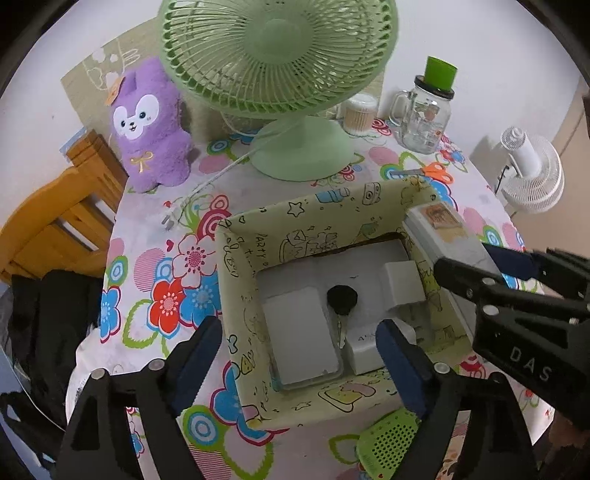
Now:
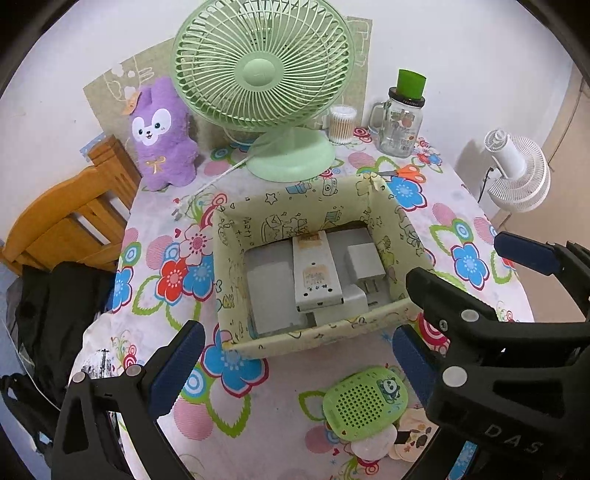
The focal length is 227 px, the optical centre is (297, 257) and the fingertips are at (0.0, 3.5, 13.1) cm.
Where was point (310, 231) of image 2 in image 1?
[338, 247]
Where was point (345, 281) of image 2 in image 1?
[380, 308]
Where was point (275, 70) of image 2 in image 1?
[301, 37]
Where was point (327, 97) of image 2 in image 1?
[358, 78]
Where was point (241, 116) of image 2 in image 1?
[250, 98]
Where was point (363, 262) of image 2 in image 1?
[402, 285]
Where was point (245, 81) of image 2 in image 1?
[259, 53]
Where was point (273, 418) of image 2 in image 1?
[300, 464]
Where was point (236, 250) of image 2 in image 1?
[247, 277]
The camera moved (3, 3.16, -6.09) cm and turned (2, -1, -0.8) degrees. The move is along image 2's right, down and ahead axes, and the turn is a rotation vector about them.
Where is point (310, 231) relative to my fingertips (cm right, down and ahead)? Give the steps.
Match in image 1: (338, 247)
Lens distortion: small
Corrected for the turn = (338, 247) rotated by (-2, 1, 0.8) degrees = (342, 256)
Disparity in x = 342 − 310 = 32 px
Pixels from centre = 342 − 297 = 45 px
Depth = (focal length × move right − pixels from centre × move ahead) ÷ disparity = (227 × 3 − 45 × (-6.09)) ÷ 32 = (681 − (-274.05)) ÷ 32 = 955.05 ÷ 32 = 29.8 cm
Right of the camera = (x − centre x) × depth ÷ focal length = (310 − 297) × 29.8 ÷ 227 = 1.7 cm
Down from the camera = (y − centre y) × depth ÷ focal length = (231 − 257) × 29.8 ÷ 227 = -3.4 cm
Offset = (right, down, depth) − fingertips = (1.7, -3.4, 29.8) − (0.0, 3.5, 13.1) = (1.7, -6.9, 16.7) cm
Between the fingers? no
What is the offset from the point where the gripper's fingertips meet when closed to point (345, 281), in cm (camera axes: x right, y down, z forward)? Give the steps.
Match in image 1: (380, 308)
Lens distortion: too large to triangulate
Depth by eye ≈ 27.8 cm
Right of the camera = (x − centre x) × depth ÷ focal length = (345 − 297) × 27.8 ÷ 227 = 5.9 cm
Down from the camera = (y − centre y) × depth ÷ focal length = (281 − 257) × 27.8 ÷ 227 = 2.9 cm
Offset = (right, down, depth) − fingertips = (5.9, 2.9, 27.8) − (0.0, 3.5, 13.1) = (5.9, -0.6, 14.7) cm
Between the fingers? no
